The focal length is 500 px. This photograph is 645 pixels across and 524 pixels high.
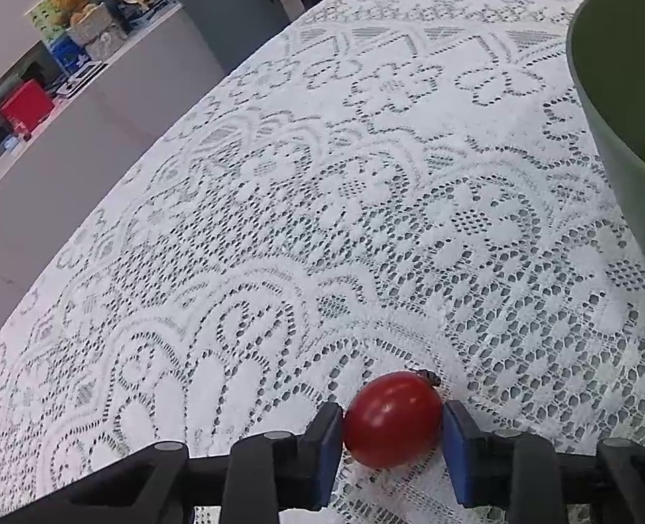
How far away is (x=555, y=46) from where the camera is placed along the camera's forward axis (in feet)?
0.875

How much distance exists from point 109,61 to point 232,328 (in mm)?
1362

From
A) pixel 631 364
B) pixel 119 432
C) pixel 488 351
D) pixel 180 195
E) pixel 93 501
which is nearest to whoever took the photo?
pixel 93 501

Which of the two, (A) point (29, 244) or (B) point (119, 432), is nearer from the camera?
(B) point (119, 432)

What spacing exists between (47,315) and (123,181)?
0.432 feet

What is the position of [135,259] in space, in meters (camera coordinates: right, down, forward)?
(-0.125, -0.003, 0.318)

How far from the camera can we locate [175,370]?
0.237m

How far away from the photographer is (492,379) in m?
0.165

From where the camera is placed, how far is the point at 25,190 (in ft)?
3.921

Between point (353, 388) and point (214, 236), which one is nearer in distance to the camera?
point (353, 388)

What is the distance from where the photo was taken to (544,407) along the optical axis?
5.86 inches

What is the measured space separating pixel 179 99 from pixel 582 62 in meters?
1.463

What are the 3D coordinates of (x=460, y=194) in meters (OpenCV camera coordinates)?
(0.063, -0.032, 0.224)

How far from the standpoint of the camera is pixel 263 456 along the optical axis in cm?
9.7

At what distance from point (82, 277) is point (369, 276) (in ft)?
0.766

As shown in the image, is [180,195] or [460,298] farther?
[180,195]

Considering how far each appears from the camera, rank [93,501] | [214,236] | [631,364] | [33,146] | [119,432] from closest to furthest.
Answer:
[93,501] < [631,364] < [119,432] < [214,236] < [33,146]

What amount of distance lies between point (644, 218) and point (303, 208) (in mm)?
186

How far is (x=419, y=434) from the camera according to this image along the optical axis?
0.139 metres

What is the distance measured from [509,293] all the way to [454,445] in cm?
8.4

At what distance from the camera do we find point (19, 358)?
32.4 centimetres

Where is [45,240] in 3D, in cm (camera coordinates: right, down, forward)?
(-79.4, -7.1, 127.2)

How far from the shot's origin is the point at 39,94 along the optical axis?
1251 mm
